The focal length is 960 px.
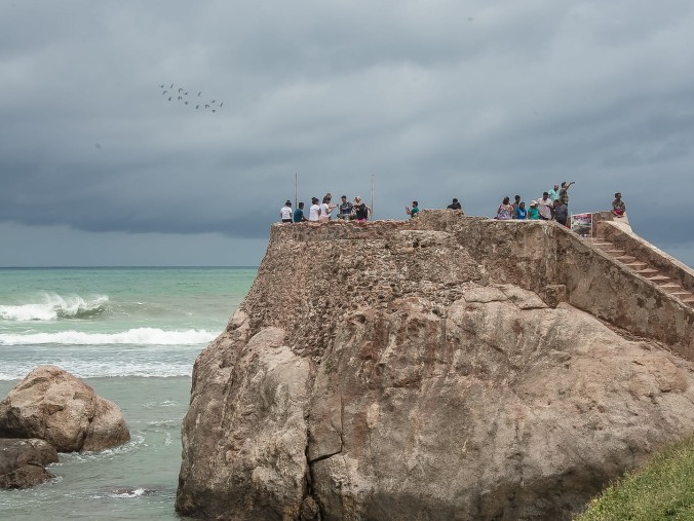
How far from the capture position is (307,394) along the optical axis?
59.9ft

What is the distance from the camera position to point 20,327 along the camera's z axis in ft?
194

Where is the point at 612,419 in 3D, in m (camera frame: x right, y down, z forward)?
(4.55, 2.73, 16.36)

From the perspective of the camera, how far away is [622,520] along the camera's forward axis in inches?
536

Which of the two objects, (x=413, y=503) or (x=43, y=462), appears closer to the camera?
(x=413, y=503)

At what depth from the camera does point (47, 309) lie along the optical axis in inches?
2678

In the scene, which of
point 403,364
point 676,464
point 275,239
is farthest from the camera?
point 275,239

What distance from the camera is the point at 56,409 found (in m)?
25.8

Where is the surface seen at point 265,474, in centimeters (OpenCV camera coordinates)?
(-149, 390, 1768)

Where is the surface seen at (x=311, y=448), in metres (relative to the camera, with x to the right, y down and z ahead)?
(-0.64, 3.43, 17.63)

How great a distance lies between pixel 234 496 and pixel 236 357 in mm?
3162

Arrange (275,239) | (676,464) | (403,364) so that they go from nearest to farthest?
(676,464), (403,364), (275,239)

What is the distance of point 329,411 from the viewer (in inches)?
699

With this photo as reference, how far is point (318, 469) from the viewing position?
1743cm

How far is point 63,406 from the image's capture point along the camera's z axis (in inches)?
1018

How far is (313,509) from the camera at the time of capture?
17.4 m

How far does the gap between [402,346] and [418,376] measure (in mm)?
634

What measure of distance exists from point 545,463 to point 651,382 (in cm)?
248

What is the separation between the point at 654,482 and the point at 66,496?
13.0 meters

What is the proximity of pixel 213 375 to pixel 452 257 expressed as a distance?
18.3 ft

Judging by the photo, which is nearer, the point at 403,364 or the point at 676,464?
the point at 676,464

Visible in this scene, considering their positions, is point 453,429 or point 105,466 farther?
point 105,466

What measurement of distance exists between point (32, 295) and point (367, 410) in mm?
62725
